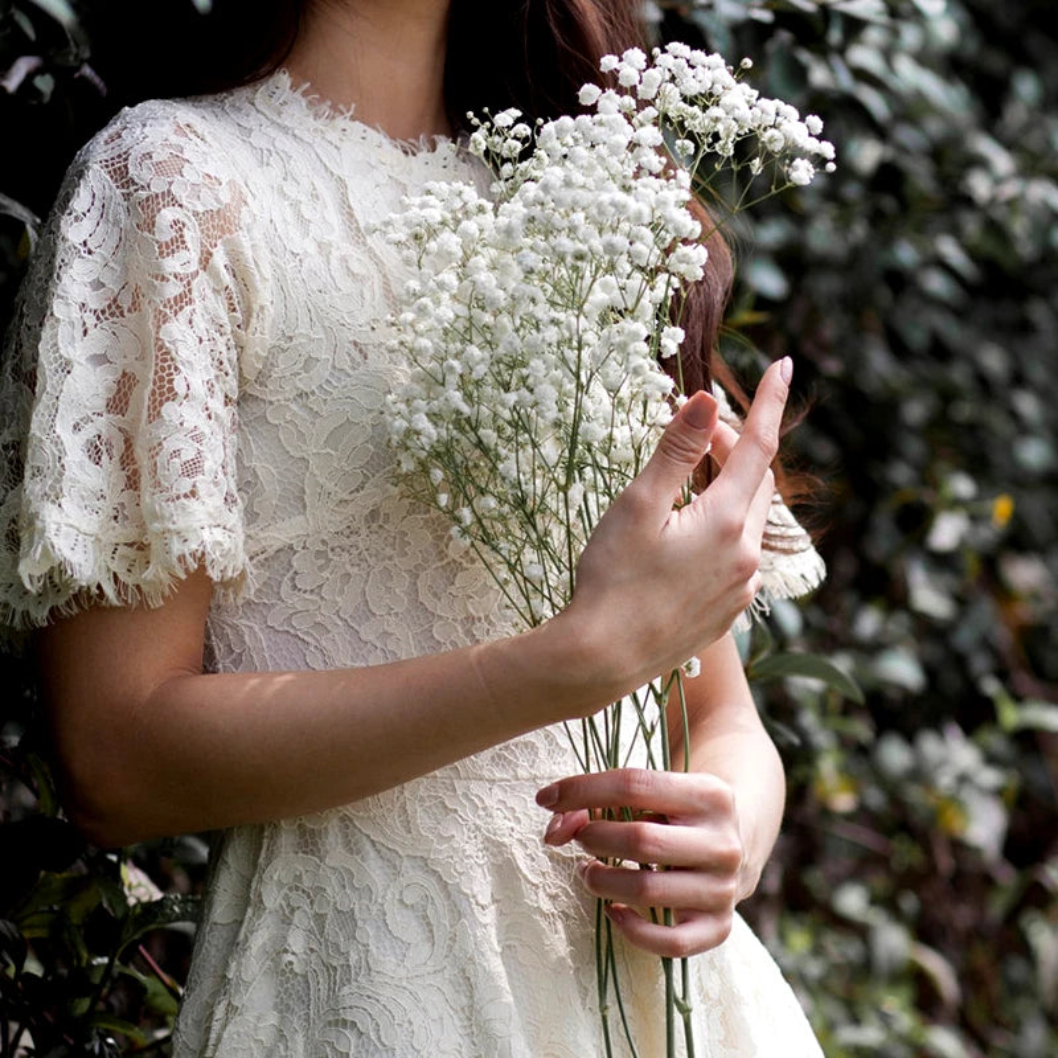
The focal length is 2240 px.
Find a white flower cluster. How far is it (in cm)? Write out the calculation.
Location: (565, 306)
Edge pixels: (462, 536), (684, 48)
Apparent size = sqrt((684 - 462)^2 + (536 - 48)^2) = 536 px
True size ≈ 25.0 cm
Depth = focal length * true size / apparent size = 2240 * 25.0 / 536 = 104.5 cm
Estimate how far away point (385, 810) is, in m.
1.122
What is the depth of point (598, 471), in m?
1.052
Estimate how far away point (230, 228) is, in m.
1.109
